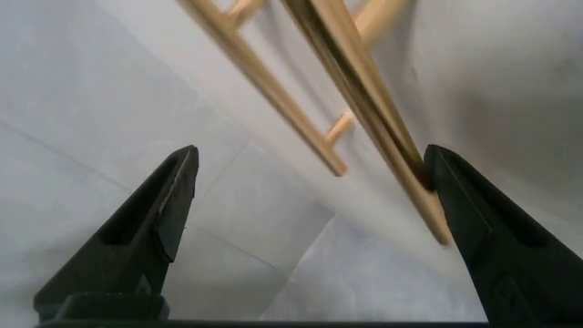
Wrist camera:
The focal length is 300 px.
nearer item, the surface at (374, 302) vs the surface at (290, 303)	the surface at (374, 302)
camera depth of the surface at (91, 83)	0.43 metres
depth reading for the surface at (291, 212)	0.73 metres
